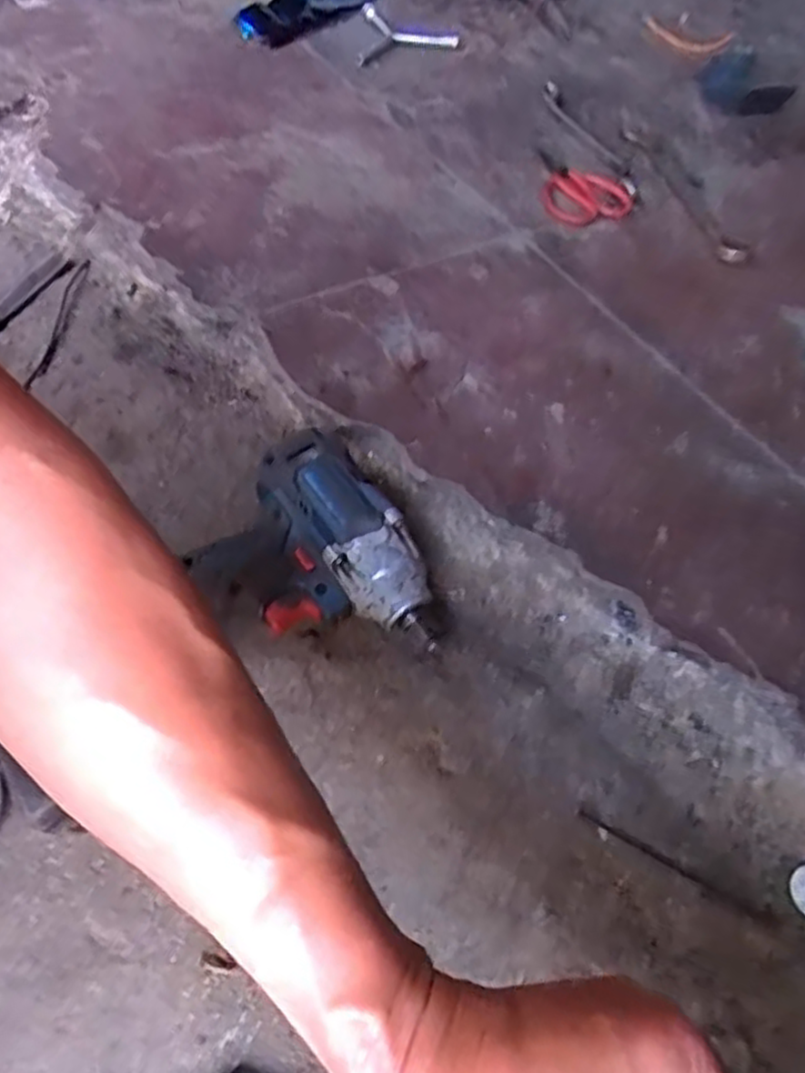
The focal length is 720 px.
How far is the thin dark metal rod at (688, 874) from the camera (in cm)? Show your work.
Edge pixels: (578, 815), (775, 926)
True span across the line of sight: about 11.1 cm
Span in the image = sqrt((775 - 578)^2 + (926 - 815)^2) = 226 px
Distance = focal length * true span / span in the image = 720 * 11.1 / 226 = 35.4 cm
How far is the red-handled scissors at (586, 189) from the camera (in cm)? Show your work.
Edge pixels: (536, 152), (633, 188)
True span across the line of sight: about 9.6 cm
Span in the image = sqrt((633 - 536)^2 + (188 - 152)^2) = 103 px
Distance = focal length * true span / span in the image = 720 * 9.6 / 103 = 67.1 cm
